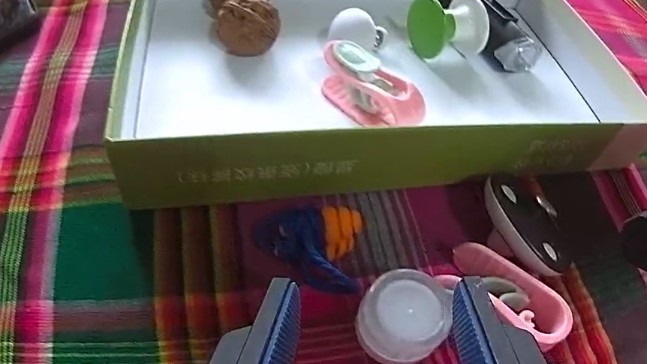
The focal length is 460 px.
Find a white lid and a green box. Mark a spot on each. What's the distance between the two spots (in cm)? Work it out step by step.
White lid: pixel (402, 324), depth ≈ 12.9 cm
Green box: pixel (177, 100), depth ≈ 18.2 cm
Gap across the image ≈ 11.8 cm
Depth gap = 18.2 - 12.9 = 5.3 cm
Straight-line distance = √(gap across the image² + depth gap²) = √(11.8² + 5.3²) = 12.9 cm
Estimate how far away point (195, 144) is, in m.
0.130
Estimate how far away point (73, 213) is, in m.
0.141
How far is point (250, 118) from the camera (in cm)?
18.6
